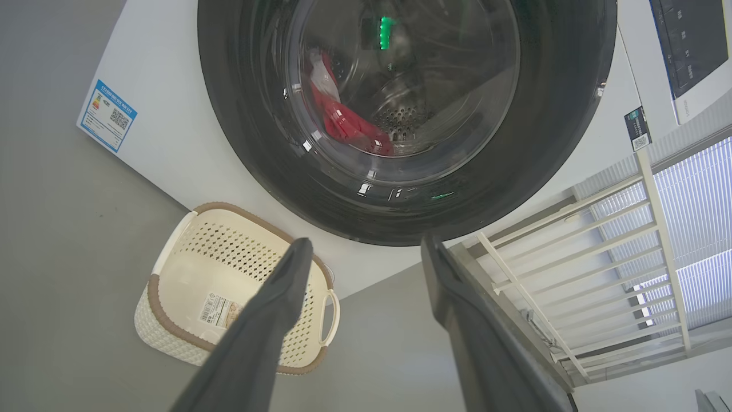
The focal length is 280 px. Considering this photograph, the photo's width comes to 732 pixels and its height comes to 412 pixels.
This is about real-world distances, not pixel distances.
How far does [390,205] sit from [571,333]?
8.045 feet

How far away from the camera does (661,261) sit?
1593mm

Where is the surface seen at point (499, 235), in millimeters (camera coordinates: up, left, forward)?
(-84, -821, 1719)

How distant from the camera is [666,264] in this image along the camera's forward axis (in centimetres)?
157.0

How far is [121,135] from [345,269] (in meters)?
0.472

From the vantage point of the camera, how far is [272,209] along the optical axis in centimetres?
52.3

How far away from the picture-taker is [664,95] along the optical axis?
352 millimetres

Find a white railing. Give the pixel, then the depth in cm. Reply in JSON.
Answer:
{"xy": [572, 257], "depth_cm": 167.7}

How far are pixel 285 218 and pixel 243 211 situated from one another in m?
0.077

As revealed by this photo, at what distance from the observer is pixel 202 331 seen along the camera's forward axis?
0.479 meters

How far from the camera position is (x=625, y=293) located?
5.852 ft

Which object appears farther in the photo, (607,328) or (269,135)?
(607,328)

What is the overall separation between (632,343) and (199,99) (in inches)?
121.18

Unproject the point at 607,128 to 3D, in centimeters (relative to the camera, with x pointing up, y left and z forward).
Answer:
(13.5, -34.4, 38.6)

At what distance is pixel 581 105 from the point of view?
0.326 m

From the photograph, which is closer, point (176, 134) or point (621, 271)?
point (176, 134)

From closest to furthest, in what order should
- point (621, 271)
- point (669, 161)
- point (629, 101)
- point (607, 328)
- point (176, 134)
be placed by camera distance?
point (629, 101) < point (176, 134) < point (669, 161) < point (621, 271) < point (607, 328)

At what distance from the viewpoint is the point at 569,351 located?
2219 millimetres
